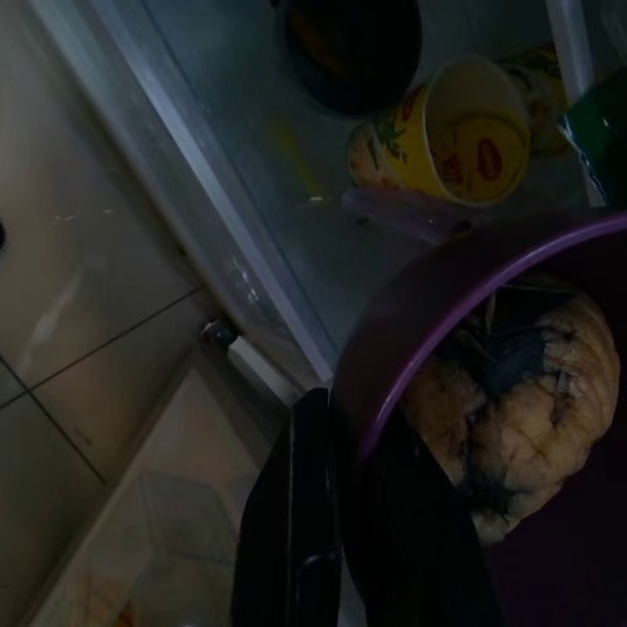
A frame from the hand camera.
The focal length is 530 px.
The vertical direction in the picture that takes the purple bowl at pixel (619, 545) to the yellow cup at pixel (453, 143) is up.
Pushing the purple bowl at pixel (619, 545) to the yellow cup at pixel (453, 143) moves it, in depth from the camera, farther
